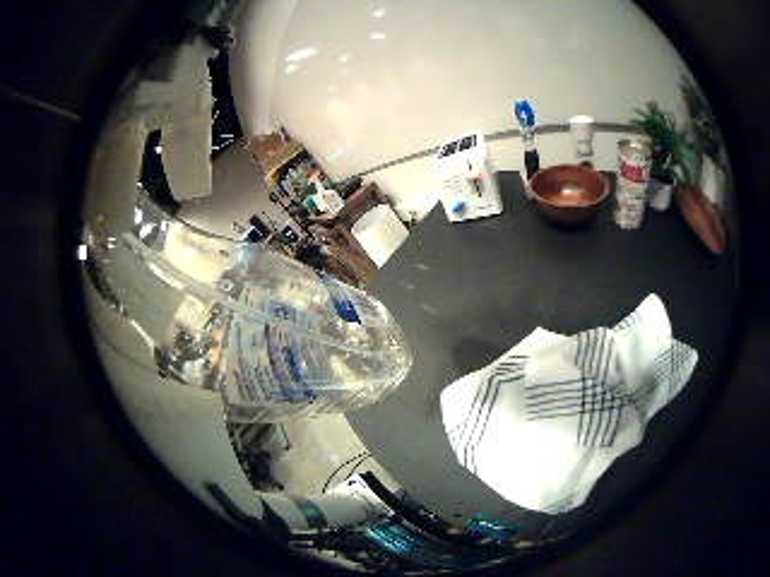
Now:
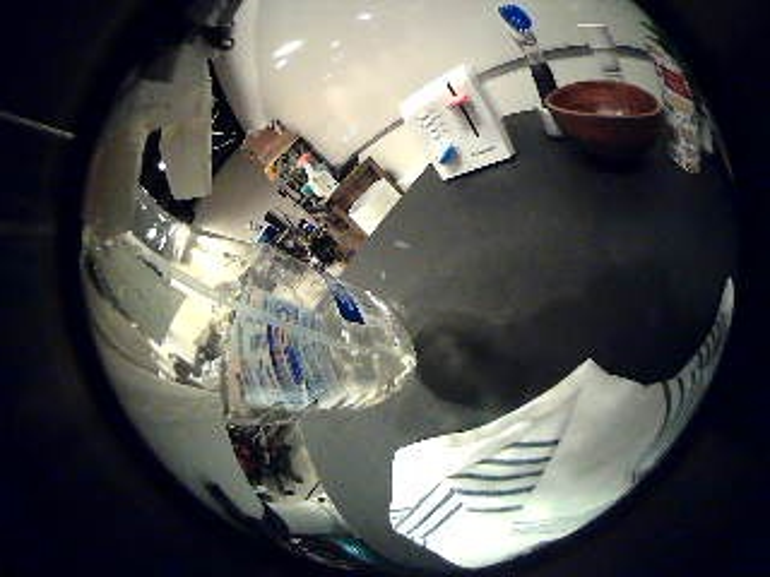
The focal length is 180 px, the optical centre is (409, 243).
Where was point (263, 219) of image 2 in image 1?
[247, 222]
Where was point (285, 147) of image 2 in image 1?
[288, 157]
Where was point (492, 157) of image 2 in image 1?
[488, 211]
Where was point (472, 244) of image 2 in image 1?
[475, 270]
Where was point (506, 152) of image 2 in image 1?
[498, 209]
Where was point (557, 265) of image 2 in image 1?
[522, 284]
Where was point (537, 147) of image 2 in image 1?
[519, 207]
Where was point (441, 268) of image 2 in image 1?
[455, 283]
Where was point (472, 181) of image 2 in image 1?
[473, 226]
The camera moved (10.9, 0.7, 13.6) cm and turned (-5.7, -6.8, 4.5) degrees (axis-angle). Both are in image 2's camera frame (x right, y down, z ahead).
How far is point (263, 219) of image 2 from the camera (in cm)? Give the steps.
In image 1: (247, 222)
Lens distortion: too large to triangulate
Depth by eye ≈ 416.0 cm
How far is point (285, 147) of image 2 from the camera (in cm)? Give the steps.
In image 1: (288, 157)
Lens distortion: too large to triangulate
Depth by eye ≈ 147.1 cm
